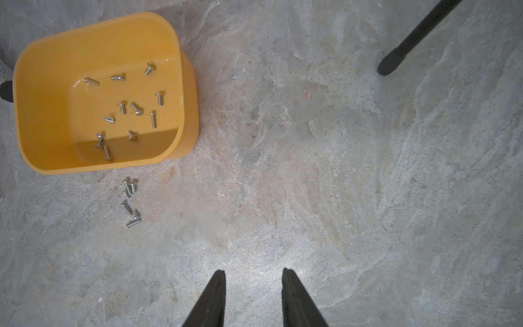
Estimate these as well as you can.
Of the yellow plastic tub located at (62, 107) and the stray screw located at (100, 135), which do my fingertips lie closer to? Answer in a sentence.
The stray screw is the nearer one.
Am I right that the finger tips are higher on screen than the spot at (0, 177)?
No.
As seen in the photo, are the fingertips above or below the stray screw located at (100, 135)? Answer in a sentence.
The fingertips appear below the stray screw located at (100, 135) in the photo.
